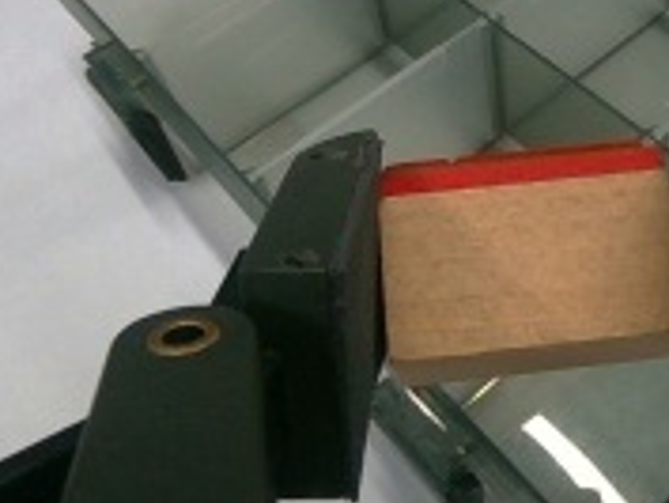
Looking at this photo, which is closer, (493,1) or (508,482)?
(508,482)

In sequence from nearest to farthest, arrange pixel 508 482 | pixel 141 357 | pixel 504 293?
pixel 141 357 → pixel 504 293 → pixel 508 482

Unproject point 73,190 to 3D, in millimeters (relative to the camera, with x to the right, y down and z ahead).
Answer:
(-68, -16, 232)

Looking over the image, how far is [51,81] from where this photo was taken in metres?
0.257

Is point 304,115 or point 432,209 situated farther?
point 304,115

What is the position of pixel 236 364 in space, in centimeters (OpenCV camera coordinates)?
(-0.8, 0.9, 7.0)

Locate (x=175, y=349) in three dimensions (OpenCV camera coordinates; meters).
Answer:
(-0.013, 0.008, 0.072)

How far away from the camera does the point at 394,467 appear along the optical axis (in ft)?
0.564

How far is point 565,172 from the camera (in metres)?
0.096

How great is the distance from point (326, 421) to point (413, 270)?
0.079 ft

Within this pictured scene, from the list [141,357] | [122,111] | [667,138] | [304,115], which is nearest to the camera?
[141,357]

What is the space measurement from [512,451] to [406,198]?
0.087m

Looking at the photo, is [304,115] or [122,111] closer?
[122,111]

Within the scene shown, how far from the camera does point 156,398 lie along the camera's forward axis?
66mm

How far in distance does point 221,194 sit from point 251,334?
0.491 ft

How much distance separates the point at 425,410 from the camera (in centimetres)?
13.5

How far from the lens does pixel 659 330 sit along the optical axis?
88 millimetres

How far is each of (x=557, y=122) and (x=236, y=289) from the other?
0.386ft

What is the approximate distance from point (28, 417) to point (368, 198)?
137 mm

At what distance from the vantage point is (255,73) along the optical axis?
0.702 ft

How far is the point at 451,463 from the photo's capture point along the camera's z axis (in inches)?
5.34

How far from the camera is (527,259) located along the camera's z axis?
9.3cm
